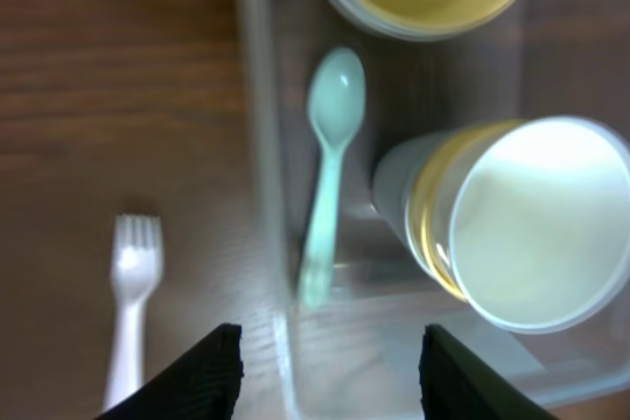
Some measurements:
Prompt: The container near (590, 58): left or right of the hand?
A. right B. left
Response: A

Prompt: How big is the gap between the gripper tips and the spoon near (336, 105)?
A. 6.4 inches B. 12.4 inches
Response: A

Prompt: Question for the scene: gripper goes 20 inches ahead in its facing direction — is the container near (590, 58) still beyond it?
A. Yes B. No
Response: B

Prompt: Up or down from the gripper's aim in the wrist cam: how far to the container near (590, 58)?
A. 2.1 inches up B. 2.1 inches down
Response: A

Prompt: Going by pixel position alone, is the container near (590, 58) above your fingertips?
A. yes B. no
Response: A

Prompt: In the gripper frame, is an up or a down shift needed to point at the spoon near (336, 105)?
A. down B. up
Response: B

